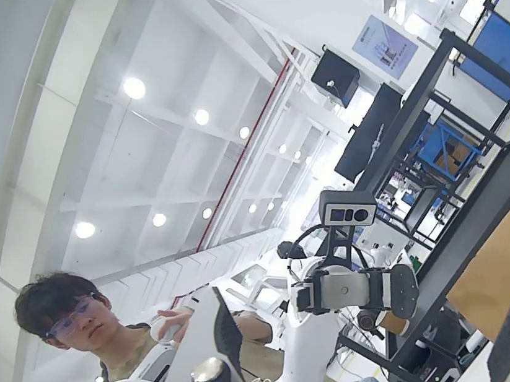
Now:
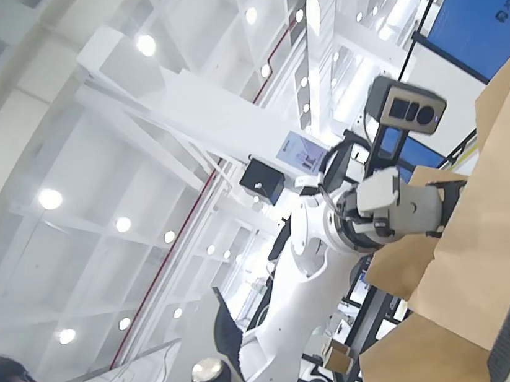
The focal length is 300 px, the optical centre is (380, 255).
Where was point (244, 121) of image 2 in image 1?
[319, 5]
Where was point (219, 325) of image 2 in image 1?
on the gripper
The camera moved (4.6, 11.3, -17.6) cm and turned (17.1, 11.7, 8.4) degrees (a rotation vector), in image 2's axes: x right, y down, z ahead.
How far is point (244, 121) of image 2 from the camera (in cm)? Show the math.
In image 1: (319, 5)
Lens distortion: too large to triangulate
Estimated depth ≈ 372.5 cm
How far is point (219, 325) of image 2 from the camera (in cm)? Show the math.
In image 1: it moves with the camera, so can't triangulate
Estimated depth ≈ 9.7 cm
